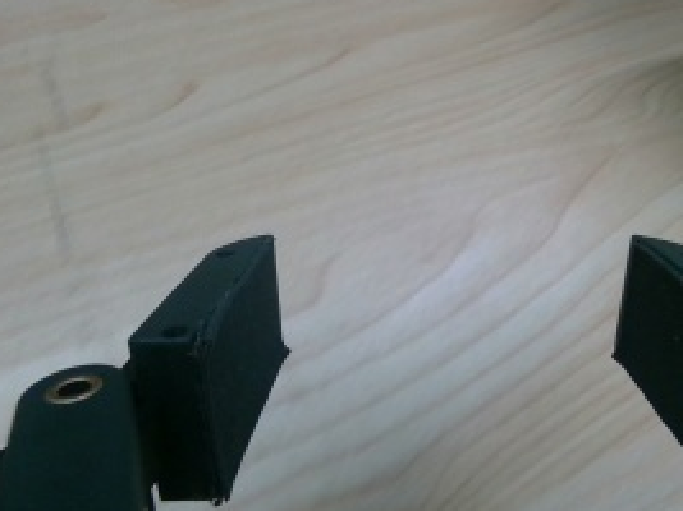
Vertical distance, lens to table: 140mm
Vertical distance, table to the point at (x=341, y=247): 0mm
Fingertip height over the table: 48mm
